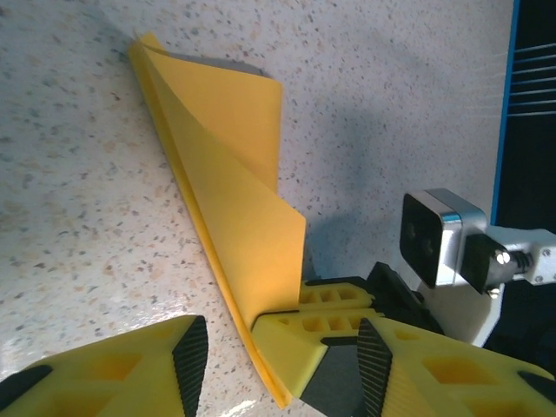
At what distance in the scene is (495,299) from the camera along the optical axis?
0.153m

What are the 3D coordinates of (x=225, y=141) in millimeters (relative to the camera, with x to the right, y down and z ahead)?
(-25, -32, 161)

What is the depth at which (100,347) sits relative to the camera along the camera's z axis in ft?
0.231

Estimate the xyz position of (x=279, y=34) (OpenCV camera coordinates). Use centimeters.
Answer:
(0.1, -9.5, 18.4)

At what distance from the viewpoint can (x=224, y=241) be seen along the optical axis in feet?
0.503

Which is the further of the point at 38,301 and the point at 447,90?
the point at 447,90

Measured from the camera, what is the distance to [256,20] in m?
0.172

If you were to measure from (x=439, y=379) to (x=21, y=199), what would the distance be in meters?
0.131

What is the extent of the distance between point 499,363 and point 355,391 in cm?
11.8

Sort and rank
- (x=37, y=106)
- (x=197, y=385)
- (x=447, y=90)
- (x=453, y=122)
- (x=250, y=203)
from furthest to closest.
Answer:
1. (x=453, y=122)
2. (x=447, y=90)
3. (x=250, y=203)
4. (x=37, y=106)
5. (x=197, y=385)

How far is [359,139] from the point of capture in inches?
9.91

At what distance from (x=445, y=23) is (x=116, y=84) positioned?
0.348 meters

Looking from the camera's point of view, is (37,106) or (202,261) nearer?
(37,106)

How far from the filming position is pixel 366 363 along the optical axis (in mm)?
86

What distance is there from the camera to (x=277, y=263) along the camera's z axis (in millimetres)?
161

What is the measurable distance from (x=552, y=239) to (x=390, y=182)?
0.153m

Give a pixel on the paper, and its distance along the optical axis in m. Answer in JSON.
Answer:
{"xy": [233, 174], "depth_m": 0.141}

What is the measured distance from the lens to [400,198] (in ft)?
1.023
